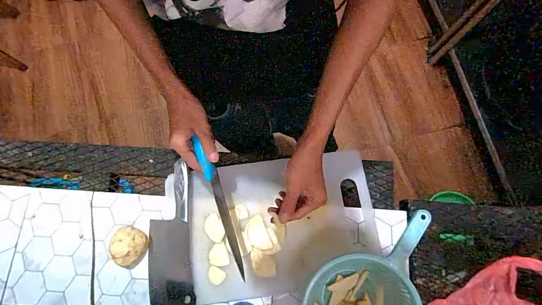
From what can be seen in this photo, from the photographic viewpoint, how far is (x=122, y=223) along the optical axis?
0.543 meters

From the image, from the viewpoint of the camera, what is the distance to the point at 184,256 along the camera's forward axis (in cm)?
51.7

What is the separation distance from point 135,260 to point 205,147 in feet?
0.855

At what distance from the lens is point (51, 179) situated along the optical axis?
565 millimetres

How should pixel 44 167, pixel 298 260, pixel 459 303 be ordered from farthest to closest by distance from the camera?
pixel 44 167, pixel 298 260, pixel 459 303

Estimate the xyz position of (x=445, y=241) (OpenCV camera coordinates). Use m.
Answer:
(0.329, 0.169, 0.520)

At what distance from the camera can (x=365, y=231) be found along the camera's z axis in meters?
0.524

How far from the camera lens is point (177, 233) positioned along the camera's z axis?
1.727ft

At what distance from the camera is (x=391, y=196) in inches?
21.90

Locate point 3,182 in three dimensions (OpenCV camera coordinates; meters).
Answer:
(-0.537, 0.061, 0.553)

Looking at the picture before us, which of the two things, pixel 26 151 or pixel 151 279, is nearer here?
pixel 151 279

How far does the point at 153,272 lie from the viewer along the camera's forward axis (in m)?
0.517

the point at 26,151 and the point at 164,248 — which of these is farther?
the point at 26,151

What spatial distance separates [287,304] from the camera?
50.6 centimetres

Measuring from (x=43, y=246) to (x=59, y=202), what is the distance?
0.279 feet

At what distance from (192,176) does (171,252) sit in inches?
5.80

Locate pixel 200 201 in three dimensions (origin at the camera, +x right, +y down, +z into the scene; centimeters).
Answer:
(-13.8, 9.6, 53.6)

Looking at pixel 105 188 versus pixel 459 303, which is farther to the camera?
pixel 105 188

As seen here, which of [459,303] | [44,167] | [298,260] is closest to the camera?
[459,303]

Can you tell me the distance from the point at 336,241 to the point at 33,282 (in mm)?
565

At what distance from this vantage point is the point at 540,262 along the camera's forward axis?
41.2 centimetres

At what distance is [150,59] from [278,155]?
290 mm

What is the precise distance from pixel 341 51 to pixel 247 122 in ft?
0.748
